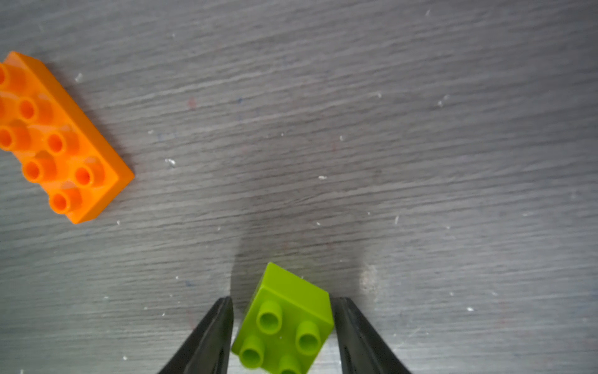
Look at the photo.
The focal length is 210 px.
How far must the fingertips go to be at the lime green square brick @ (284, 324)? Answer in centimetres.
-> 1.3 centimetres
